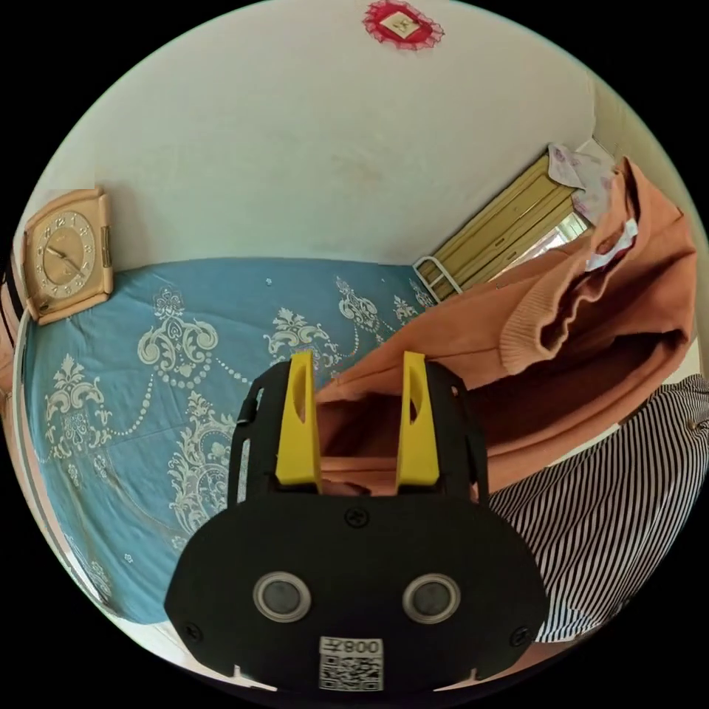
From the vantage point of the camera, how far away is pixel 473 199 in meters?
1.114

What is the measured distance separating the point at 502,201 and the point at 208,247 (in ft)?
6.628

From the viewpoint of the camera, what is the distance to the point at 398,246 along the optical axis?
134.3cm

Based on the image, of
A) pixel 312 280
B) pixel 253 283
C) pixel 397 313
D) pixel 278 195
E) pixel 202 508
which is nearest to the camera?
pixel 202 508

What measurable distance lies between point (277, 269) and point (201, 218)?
421mm

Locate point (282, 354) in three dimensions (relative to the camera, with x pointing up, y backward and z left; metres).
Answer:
(0.020, -0.732, 0.272)

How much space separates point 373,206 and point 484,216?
1110mm

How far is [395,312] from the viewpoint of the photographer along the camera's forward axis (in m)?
1.283

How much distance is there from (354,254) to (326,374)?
2.702ft

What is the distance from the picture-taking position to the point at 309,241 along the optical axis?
0.930m

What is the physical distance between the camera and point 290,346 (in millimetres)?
768

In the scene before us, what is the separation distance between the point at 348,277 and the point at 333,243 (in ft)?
0.723

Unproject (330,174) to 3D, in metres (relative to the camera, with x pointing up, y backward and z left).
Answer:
(0.742, -0.631, 0.106)

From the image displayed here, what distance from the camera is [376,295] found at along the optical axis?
124.8 centimetres

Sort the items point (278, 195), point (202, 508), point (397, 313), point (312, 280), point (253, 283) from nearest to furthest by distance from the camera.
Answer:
point (202, 508)
point (278, 195)
point (253, 283)
point (312, 280)
point (397, 313)

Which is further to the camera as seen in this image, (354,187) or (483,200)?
(483,200)

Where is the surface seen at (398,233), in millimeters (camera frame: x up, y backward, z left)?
(831, -1197, -271)

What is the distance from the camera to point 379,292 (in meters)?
1.284

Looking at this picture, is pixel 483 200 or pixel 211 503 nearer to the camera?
pixel 211 503

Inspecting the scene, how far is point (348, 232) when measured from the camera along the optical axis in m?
1.000

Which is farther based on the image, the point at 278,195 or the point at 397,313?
the point at 397,313

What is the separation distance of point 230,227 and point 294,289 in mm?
393

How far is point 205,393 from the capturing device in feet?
1.770
